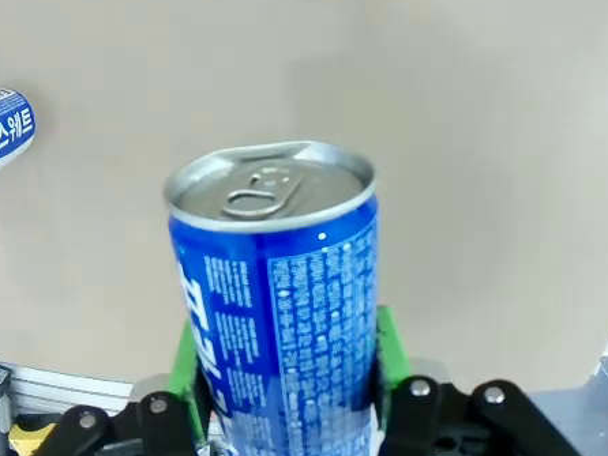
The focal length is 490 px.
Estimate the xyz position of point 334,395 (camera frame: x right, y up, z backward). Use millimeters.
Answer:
(8, -46, -130)

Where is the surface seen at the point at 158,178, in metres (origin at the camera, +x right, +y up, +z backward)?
(-0.104, 0.035, -0.341)

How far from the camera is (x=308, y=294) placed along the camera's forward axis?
115 mm

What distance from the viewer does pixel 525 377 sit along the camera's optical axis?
47.0cm

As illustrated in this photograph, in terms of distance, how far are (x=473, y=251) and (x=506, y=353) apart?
135mm

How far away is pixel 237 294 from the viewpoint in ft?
0.372

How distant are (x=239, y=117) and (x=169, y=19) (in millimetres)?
83

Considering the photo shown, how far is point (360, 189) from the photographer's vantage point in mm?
122

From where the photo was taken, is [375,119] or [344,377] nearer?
[344,377]

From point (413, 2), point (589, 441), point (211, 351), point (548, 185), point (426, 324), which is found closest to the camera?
point (211, 351)

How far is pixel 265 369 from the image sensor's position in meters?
0.122

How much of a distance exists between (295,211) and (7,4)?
30.1 centimetres

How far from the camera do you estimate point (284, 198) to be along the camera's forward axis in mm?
117

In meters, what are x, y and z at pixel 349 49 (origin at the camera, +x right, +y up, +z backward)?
(0.031, 0.120, -0.314)

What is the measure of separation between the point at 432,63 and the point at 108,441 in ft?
1.002

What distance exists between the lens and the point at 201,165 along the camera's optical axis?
13.1 cm

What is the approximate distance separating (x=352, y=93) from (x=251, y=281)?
0.800 ft

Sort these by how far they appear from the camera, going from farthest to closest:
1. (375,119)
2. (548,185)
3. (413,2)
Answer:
1. (548,185)
2. (375,119)
3. (413,2)

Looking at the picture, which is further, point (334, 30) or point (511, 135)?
point (511, 135)

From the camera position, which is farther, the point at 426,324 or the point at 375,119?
the point at 426,324

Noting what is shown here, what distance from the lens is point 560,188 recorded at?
37.4 centimetres

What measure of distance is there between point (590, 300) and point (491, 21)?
29.8cm

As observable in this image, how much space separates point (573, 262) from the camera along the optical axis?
1.345 feet
